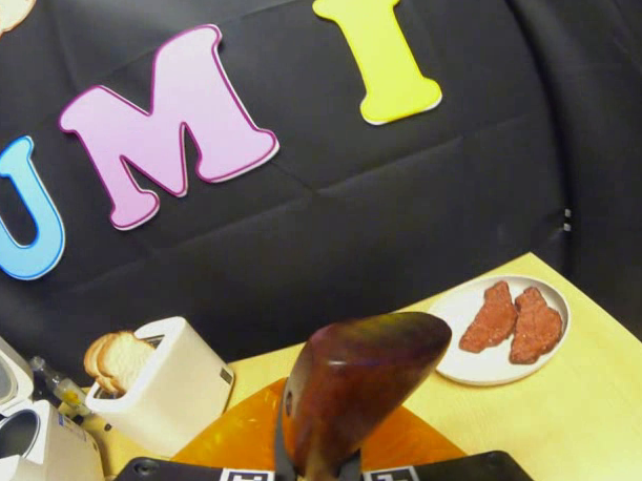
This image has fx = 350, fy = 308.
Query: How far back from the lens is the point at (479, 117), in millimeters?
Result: Roughly 557 mm from the viewpoint.
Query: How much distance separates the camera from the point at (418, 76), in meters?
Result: Approximately 0.520 m.
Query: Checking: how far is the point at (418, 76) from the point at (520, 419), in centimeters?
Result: Straight line: 60.7 cm.
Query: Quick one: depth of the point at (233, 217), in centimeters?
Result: The depth is 58.1 cm.
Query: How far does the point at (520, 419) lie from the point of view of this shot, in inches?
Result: 10.2 in, roughly.
